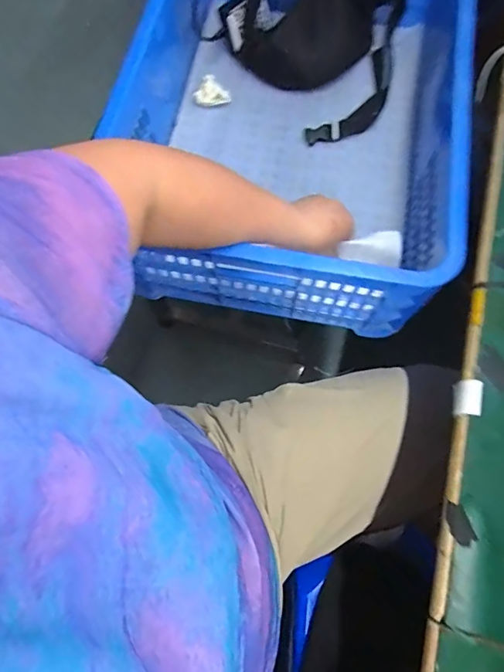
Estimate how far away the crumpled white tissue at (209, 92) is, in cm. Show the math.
Edge pixels: (192, 95), (230, 95)
Actual span ≈ 6.2 cm
Apparent span = 230 − 192 = 38 px
Focal length ≈ 430 px
Depth = focal length × actual span / apparent span = 430 × 6.2 / 38 = 70.2 cm
